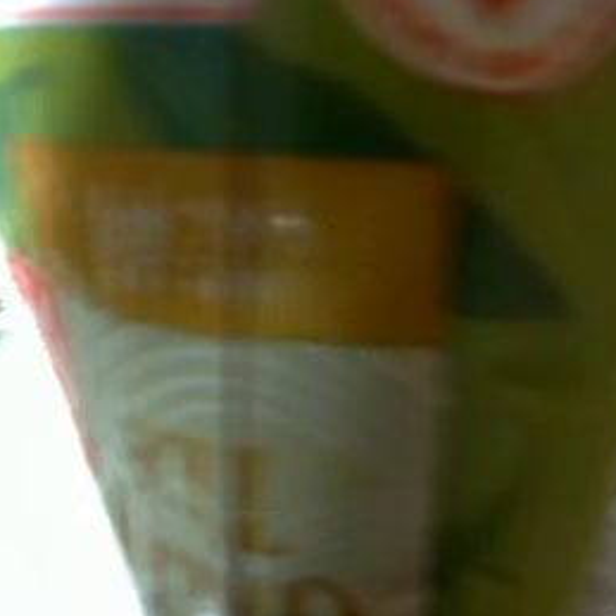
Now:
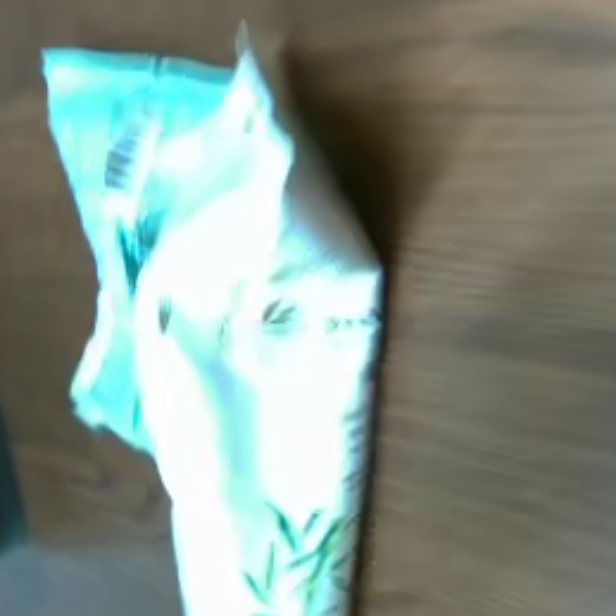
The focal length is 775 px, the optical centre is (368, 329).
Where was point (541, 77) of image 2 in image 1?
out of view
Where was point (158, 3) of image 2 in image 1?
out of view
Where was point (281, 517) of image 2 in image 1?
out of view
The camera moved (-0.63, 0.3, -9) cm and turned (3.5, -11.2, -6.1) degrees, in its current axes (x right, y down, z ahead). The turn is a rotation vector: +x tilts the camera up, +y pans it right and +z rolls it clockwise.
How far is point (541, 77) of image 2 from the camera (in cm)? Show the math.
Match in image 1: out of view, so can't triangulate
Estimated depth ≈ 16.2 cm
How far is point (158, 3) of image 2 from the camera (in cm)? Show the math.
Match in image 1: out of view, so can't triangulate
Estimated depth ≈ 23.2 cm
